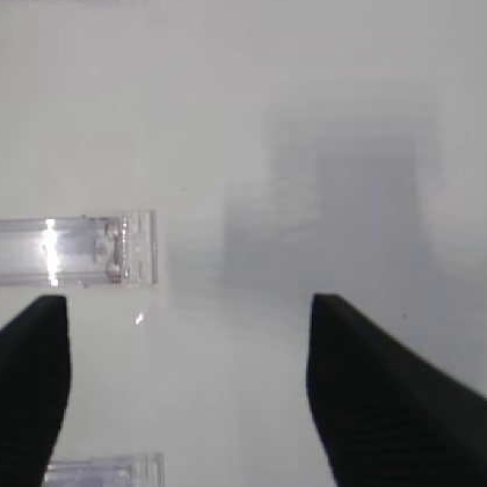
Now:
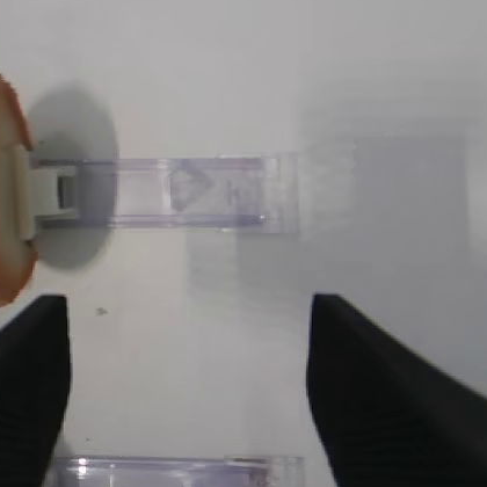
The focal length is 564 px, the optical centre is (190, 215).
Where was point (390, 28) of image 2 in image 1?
out of view
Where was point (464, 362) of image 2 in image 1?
[299, 115]
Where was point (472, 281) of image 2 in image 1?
[304, 41]
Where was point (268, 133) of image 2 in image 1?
out of view
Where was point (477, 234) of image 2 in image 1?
out of view
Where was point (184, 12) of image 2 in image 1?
out of view
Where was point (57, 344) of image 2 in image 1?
on the gripper
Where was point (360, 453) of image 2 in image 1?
on the gripper
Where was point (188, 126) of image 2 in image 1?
out of view
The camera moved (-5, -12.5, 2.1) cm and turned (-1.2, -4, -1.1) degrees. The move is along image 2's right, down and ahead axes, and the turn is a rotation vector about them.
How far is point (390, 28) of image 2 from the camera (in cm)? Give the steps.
Same point in image 1: out of view, so can't triangulate
Estimated depth: about 26.3 cm
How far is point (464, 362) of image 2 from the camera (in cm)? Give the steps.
Same point in image 1: (299, 115)
Lens distortion: small
With the camera's turn undone = (299, 115) rotated by (1.2, 4, 1.1) degrees = (343, 104)
Shift in y = 104 - 362 = -258 px
Pixels from centre = 104 - 215 = -111 px
Depth = (focal length * move down - pixels from centre * move ahead) / shift = (564 * (-12.5) - (-111) * 2.1) / (-258) = (-7050 - (-233.1)) / (-258) = -6816.9 / (-258) = 26.4 cm
